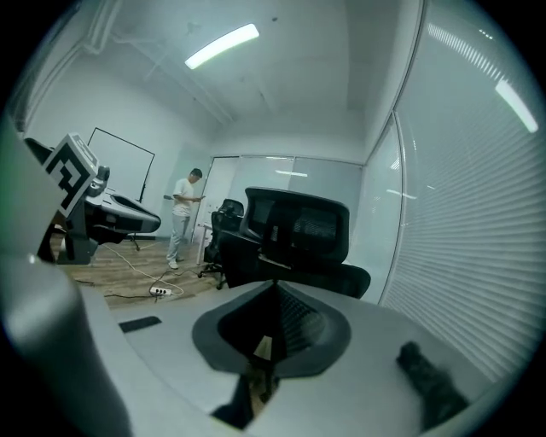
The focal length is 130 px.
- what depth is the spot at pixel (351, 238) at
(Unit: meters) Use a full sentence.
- In camera coordinates, the spot at pixel (351, 238) has a depth of 1.901 meters.
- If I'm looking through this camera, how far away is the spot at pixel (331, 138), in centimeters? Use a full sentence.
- The estimated depth of the spot at pixel (331, 138) from the camera is 225.3 centimeters.
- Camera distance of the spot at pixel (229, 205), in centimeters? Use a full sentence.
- From where the picture was taken, the spot at pixel (229, 205) is about 169.1 centimeters away.
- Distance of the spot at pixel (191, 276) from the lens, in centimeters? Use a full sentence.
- The distance between the lens and the spot at pixel (191, 276) is 169.3 centimeters.
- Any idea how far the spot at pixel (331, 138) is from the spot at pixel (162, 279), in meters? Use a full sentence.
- The 3D distance between the spot at pixel (331, 138) and the spot at pixel (162, 279) comes to 3.717 meters.
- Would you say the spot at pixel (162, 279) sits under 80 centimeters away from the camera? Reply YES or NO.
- NO
